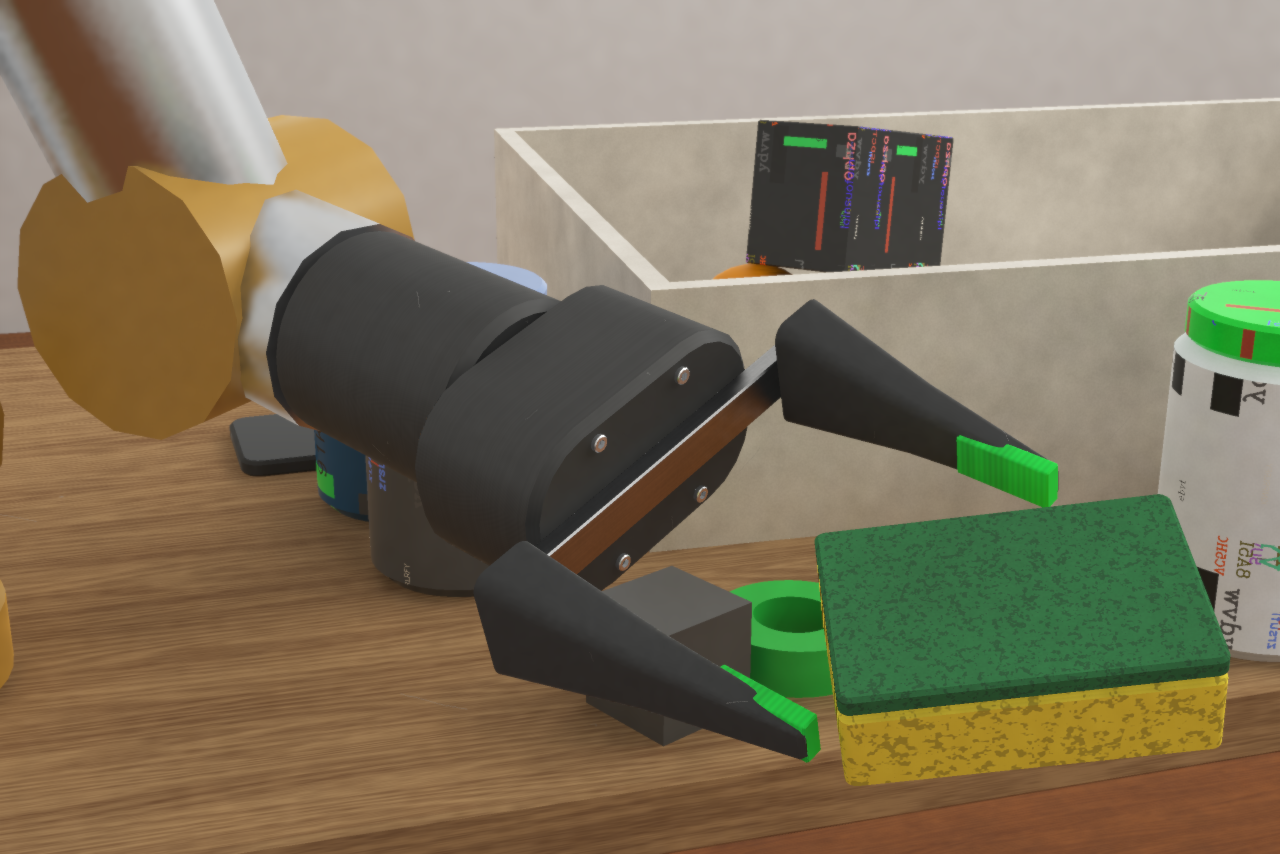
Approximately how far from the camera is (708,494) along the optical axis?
1.672 feet

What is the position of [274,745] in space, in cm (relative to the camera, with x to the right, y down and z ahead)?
(-12.8, 11.2, 61.1)

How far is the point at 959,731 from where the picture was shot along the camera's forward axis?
39.4 cm

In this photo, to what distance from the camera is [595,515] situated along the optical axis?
0.461 meters

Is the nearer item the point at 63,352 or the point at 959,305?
the point at 63,352

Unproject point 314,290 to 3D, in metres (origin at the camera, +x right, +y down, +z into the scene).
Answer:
(-0.098, -0.041, 0.524)

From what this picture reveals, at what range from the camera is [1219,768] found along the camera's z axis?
1963 millimetres

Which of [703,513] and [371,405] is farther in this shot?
[703,513]

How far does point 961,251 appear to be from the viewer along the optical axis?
1.191 m

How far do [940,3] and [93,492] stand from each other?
10.666 ft

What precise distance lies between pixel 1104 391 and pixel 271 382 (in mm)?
420

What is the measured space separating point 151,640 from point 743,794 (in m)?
0.249

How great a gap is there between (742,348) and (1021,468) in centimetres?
30.3

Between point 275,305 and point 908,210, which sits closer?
point 275,305

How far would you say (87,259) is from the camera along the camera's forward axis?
55.8 cm

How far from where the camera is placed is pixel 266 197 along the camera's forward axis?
1.840ft

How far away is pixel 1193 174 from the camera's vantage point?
121.5 cm

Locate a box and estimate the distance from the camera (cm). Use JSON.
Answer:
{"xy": [847, 197], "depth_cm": 90.5}
